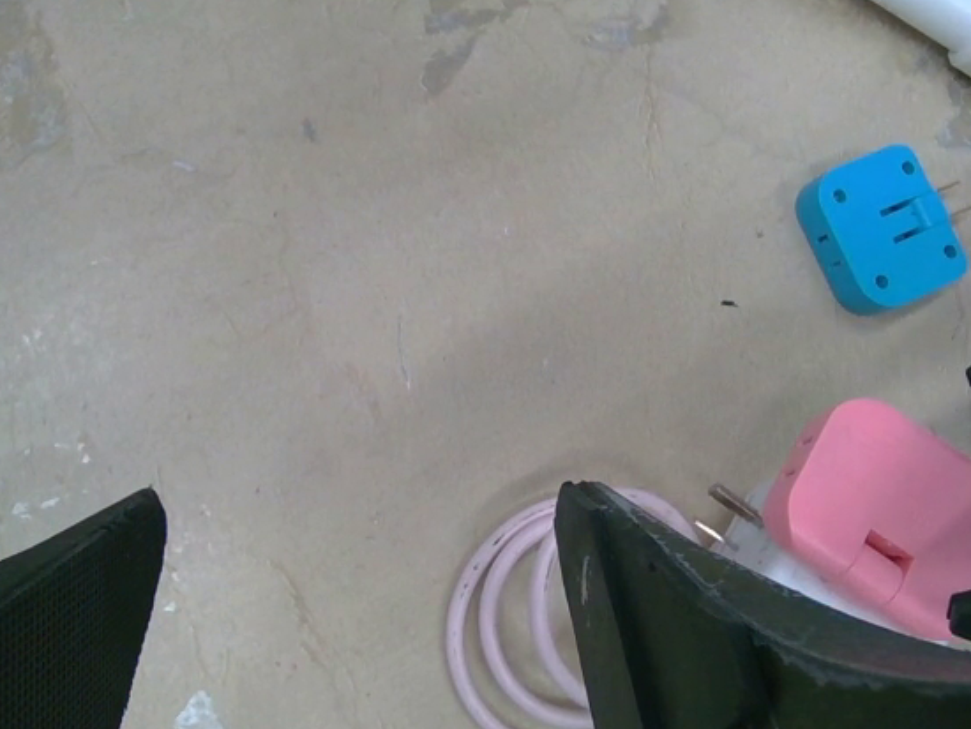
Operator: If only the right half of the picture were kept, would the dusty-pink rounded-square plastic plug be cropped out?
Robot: no
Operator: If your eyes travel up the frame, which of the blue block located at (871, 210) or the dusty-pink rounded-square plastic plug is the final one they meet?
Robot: the blue block
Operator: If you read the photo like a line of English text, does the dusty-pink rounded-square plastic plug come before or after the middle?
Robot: after
